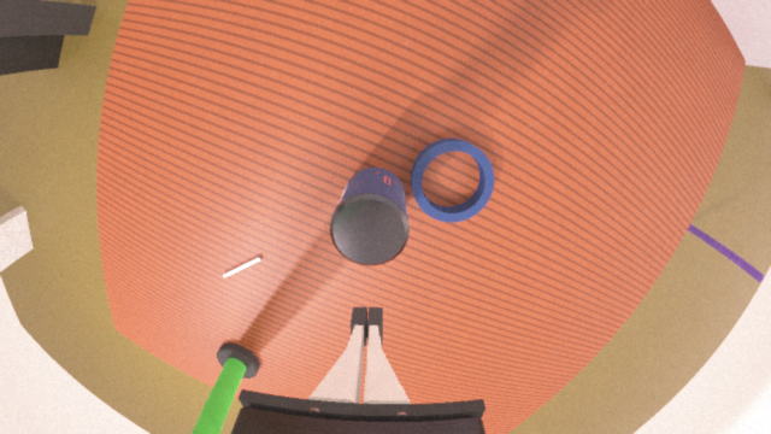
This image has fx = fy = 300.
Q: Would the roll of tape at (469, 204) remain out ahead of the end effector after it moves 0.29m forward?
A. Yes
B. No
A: B
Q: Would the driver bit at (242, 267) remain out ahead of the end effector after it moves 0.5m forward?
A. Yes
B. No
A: B
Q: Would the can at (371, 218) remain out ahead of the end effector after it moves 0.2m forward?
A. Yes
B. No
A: B
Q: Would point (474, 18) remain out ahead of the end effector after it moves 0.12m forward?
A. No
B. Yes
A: B
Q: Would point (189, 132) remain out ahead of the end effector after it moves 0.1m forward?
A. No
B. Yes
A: B
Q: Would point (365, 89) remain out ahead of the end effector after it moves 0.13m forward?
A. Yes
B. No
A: A
